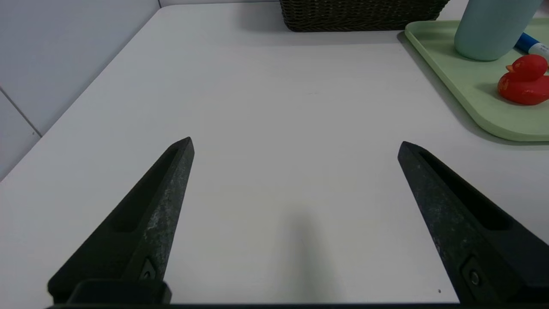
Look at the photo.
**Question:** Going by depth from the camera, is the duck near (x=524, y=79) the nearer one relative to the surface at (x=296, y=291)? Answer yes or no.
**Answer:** No

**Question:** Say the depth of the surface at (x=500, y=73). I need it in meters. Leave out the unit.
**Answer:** 0.328

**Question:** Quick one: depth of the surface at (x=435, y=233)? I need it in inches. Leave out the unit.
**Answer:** 3.7

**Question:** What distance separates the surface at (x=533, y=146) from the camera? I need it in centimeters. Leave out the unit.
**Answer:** 24.5

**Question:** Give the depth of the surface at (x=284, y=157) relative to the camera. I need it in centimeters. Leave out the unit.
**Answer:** 24.9

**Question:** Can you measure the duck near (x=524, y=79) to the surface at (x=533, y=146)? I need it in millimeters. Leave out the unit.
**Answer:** 78

